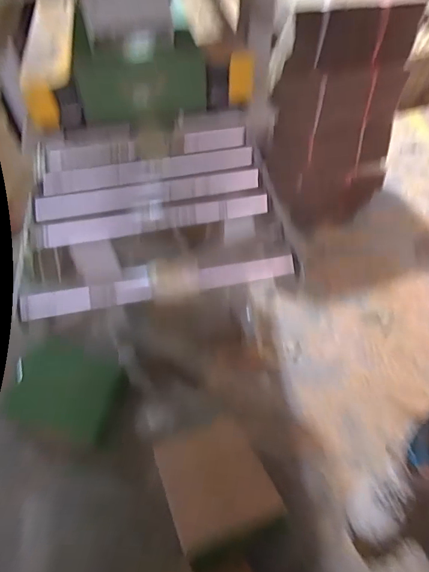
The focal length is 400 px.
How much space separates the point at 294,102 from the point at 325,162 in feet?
0.851

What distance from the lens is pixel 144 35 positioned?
607mm

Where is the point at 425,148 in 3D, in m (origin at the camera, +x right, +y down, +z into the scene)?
(0.921, -0.601, 1.753)

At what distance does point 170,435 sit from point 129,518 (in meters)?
0.182

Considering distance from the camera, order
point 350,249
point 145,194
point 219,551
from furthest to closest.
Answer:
point 350,249 → point 219,551 → point 145,194

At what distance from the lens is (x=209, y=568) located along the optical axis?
2.276 ft

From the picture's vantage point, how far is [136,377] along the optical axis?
103.7 centimetres

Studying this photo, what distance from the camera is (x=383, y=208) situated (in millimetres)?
1499

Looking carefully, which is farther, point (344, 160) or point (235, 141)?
point (344, 160)

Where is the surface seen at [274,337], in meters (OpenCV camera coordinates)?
(0.167, 0.145, 1.123)

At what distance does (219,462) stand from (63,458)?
35.3 cm

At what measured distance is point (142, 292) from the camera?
44.5 centimetres

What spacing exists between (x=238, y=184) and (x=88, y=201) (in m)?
0.208

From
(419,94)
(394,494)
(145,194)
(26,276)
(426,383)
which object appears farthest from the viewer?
(419,94)

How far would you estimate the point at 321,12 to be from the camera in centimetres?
107.0

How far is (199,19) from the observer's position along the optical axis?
2.258 ft

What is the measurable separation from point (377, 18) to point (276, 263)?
1056 mm

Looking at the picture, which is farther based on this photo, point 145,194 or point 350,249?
point 350,249

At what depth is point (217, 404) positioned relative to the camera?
1000 millimetres

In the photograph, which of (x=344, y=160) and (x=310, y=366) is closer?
(x=310, y=366)

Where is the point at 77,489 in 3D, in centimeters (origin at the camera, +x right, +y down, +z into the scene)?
(-29.5, 44.0, 86.8)

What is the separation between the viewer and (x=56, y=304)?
0.439m

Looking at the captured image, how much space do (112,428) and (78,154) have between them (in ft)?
2.124
